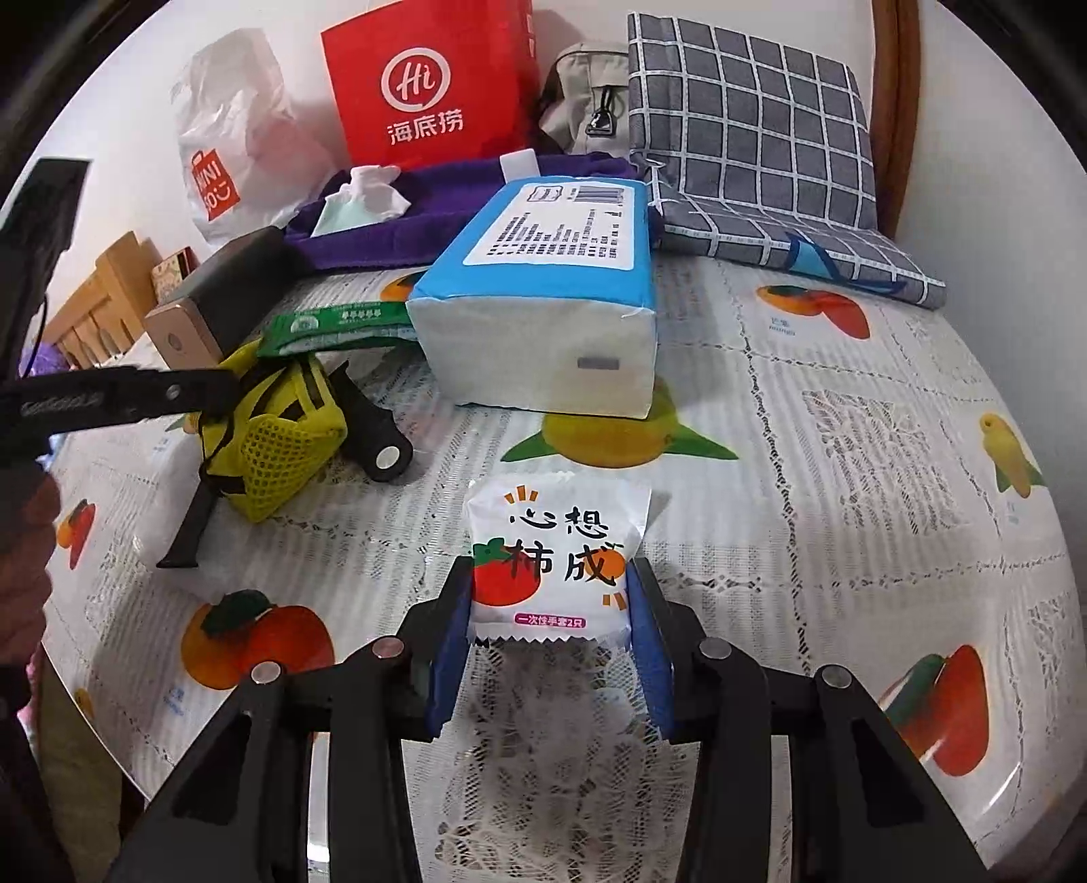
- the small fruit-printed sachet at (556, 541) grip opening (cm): 4.4
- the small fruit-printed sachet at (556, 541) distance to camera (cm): 12.0
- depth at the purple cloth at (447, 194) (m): 0.386
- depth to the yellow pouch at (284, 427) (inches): 5.3
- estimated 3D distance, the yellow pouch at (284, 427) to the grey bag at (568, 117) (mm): 443
